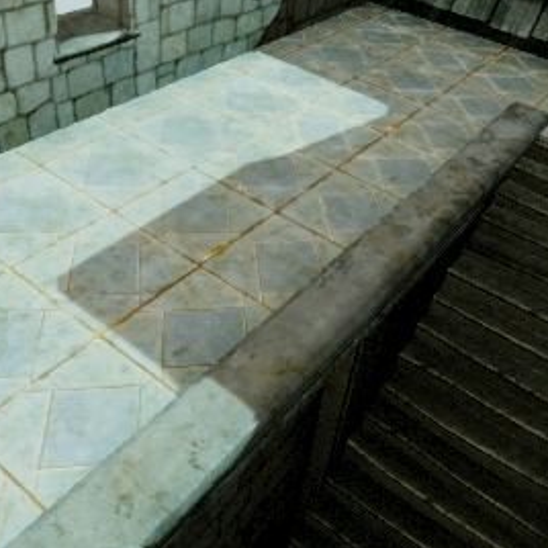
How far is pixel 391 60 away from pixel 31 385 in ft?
22.6

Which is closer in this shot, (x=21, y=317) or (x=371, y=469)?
(x=21, y=317)

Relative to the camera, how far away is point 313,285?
531cm

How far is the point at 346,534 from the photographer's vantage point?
23.7 feet

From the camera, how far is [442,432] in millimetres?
7296

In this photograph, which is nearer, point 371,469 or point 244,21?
point 371,469

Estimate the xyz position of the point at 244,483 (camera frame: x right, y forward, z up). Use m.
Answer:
(-0.27, 5.97, -1.81)

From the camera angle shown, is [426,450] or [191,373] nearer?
[191,373]

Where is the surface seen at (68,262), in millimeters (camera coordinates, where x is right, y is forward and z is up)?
(-1679, 5337, 113)

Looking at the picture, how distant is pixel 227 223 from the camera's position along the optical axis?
234 inches

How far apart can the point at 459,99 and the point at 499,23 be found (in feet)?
8.78

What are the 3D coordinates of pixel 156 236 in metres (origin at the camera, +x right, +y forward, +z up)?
(-1.03, 5.70, 0.35)

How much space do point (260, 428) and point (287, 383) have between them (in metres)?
0.36

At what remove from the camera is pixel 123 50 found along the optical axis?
7006 mm

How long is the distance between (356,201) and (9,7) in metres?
3.69

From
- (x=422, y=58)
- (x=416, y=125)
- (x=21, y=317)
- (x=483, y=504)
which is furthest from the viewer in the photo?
(x=422, y=58)

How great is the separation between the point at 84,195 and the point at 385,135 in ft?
11.4

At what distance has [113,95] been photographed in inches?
284

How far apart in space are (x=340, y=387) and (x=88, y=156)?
134 inches

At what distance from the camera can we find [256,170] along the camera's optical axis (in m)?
6.63

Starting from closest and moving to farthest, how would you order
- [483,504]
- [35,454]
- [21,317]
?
[35,454]
[21,317]
[483,504]

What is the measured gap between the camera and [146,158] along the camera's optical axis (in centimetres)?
660

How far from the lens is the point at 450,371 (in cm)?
749
